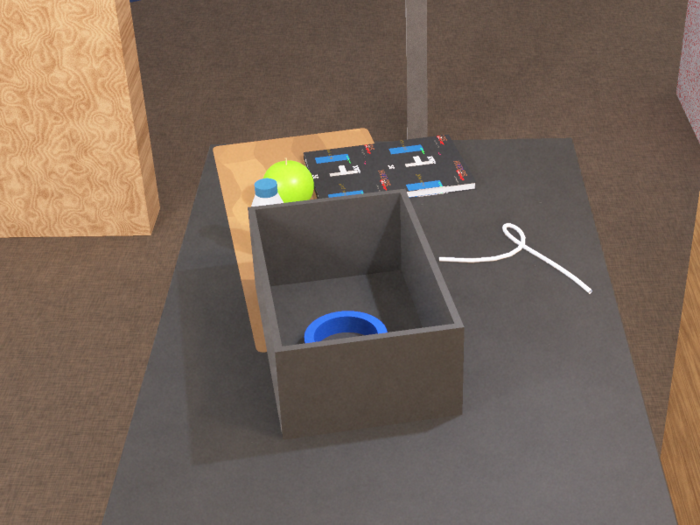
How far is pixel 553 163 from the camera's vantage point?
175.4 centimetres

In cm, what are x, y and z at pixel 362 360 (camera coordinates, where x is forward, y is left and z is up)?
(121.8, -1.3, -10.2)

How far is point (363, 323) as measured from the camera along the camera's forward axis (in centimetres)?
139.7

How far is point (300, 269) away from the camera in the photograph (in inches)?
58.85

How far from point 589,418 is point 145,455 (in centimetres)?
48.3

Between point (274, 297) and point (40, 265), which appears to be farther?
point (40, 265)

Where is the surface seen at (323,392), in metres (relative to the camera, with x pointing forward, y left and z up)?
(1.233, 0.028, -0.138)

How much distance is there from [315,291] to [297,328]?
0.080m

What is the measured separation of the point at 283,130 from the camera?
11.646ft

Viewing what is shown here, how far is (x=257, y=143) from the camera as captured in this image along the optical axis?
184.2 centimetres

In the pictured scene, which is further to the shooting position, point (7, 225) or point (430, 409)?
point (7, 225)

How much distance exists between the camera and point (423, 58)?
3.040m

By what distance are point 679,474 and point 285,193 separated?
3.022 feet

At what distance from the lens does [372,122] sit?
3572mm

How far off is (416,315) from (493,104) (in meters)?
2.312

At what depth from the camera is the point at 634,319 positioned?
267.9 cm

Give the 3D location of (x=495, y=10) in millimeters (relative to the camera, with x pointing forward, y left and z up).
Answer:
(4305, -540, 933)

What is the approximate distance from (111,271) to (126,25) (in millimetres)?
611

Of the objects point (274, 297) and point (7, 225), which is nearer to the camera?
point (274, 297)

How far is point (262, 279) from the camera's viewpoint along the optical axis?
4.284 ft

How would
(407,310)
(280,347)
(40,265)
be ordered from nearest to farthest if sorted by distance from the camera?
(280,347) → (407,310) → (40,265)

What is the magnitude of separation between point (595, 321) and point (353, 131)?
0.606m

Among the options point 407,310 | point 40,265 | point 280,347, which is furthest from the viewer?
point 40,265
